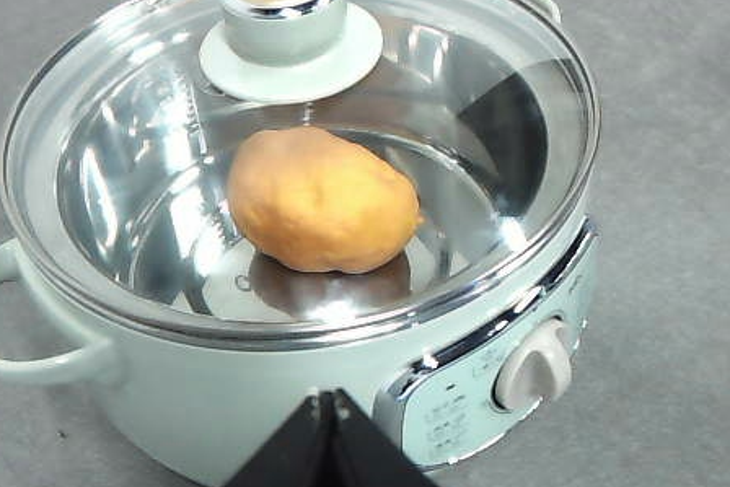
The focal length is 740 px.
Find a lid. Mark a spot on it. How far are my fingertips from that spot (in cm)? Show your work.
Where the fingertips would meet: pixel (328, 414), depth ≈ 13.3 cm
Lid: pixel (448, 77), depth ≈ 35.0 cm
Ahead = object depth - fingertip depth = 35.0 - 13.3 = 21.7 cm
Right of the fingertips ≈ 5.7 cm
Down from the fingertips ≈ -11.6 cm
Distance = √(ahead² + right² + down²) = √(21.7² + 5.7² + (-11.6)²) = 25.3 cm
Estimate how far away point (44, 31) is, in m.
0.617
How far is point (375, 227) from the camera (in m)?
0.327
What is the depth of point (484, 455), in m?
0.345
